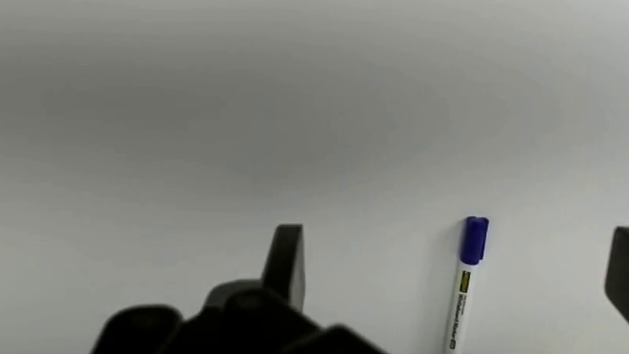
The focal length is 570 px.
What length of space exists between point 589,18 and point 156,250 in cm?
36.9

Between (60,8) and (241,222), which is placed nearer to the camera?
(60,8)

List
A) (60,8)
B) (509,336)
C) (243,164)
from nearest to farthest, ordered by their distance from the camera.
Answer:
1. (60,8)
2. (243,164)
3. (509,336)

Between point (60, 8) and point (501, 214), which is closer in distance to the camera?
point (60, 8)

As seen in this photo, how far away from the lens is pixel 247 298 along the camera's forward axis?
116 mm

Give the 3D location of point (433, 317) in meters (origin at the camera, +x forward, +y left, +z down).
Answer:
(0.485, -0.103, 0.122)

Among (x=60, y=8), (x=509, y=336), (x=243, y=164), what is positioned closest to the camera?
(x=60, y=8)

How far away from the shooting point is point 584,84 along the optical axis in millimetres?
431

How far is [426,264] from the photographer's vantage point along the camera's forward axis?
467mm

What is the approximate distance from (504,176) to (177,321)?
383mm

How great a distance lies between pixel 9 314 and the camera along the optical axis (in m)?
0.438

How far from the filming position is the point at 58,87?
1.276 ft

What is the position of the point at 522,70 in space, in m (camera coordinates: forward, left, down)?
(0.421, -0.158, -0.081)

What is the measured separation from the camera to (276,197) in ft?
1.417

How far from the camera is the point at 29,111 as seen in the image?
1.286 ft

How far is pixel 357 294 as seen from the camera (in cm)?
46.9

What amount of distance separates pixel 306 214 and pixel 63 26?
0.208 m

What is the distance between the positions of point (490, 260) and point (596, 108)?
0.150m

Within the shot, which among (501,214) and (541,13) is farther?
(501,214)

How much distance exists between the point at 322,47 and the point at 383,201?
0.128 meters

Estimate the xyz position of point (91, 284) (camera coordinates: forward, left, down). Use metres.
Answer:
(0.438, 0.166, 0.081)

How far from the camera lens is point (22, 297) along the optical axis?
435 mm

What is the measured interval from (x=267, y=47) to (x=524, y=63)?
0.191 metres
